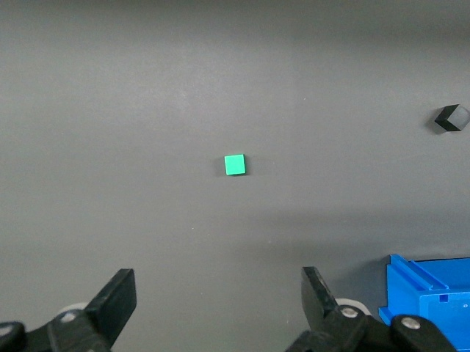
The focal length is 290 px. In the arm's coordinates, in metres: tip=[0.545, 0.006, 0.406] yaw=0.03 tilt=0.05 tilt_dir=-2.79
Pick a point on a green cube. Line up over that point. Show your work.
Green cube: at (233, 161)
Where the gripper would land: (241, 189)
Gap right in the image ≈ -0.013 m
Gap up in the image ≈ 0.055 m
Image right, in the arm's axes = (cos(yaw), sin(yaw)) = (cos(0.03), sin(0.03)) = (1.000, 0.030)
Image up, in the arm's axes = (-sin(yaw), cos(yaw)) = (-0.030, 1.000)
Move = gap right · image right + gap up · image up = -0.013 · (1.000, 0.030) + 0.055 · (-0.030, 1.000) = (-0.015, 0.055) m
Target = tip + move = (0.545, 0.006) + (-0.015, 0.055) = (0.530, 0.061) m
Length of the move = √((-0.015)² + 0.055²) = 0.057 m
Lined up before the move (within 0.02 m)? 0.057 ≥ 0.02, so no
